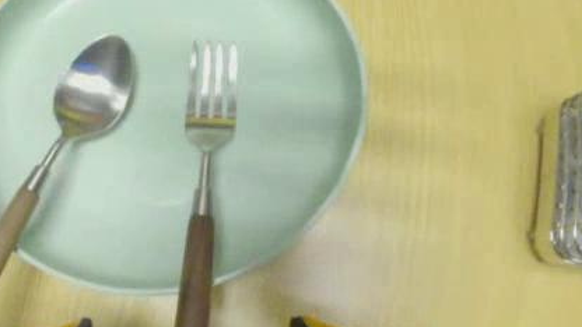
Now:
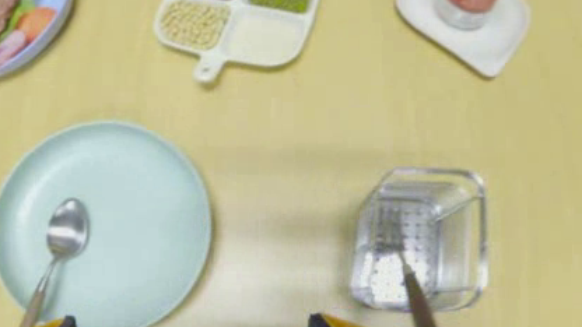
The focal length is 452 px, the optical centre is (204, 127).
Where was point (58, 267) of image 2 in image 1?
[67, 152]
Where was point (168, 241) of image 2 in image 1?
[274, 121]
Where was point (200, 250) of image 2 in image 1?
[334, 141]
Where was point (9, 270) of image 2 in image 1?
out of view
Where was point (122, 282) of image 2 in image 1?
[179, 189]
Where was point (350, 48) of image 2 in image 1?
out of view
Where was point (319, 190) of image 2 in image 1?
[495, 81]
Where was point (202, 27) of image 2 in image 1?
out of view
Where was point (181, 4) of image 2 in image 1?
out of view
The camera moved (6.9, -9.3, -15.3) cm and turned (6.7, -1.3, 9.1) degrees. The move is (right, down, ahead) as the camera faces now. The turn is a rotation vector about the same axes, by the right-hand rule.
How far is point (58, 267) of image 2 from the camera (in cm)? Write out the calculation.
Match in image 1: (67, 152)
Lens distortion: too large to triangulate
Depth by eye: about 36.8 cm
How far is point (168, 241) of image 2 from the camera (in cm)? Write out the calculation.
Match in image 1: (274, 121)
Lens distortion: too large to triangulate
Depth by eye: about 36.4 cm
